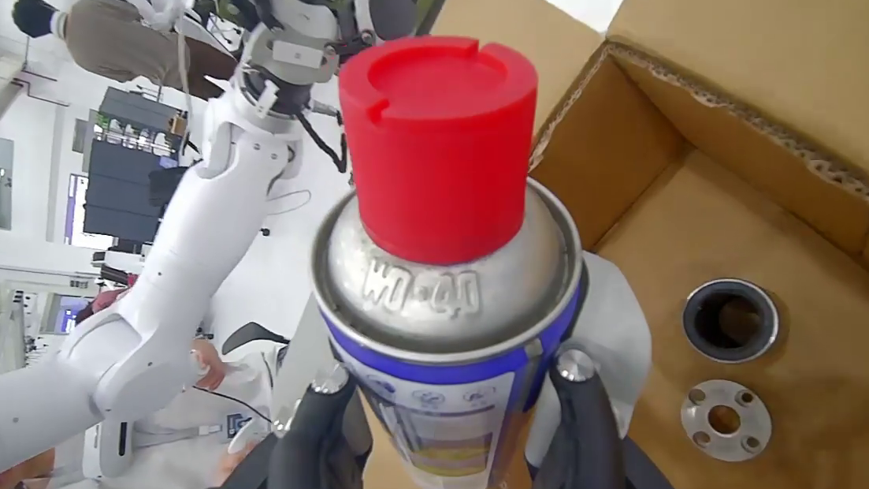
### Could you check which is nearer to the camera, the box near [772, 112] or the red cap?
The red cap is nearer.

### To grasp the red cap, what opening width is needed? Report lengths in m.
Around 0.032 meters across.

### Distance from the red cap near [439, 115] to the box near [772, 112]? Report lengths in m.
My estimate is 0.154 meters.

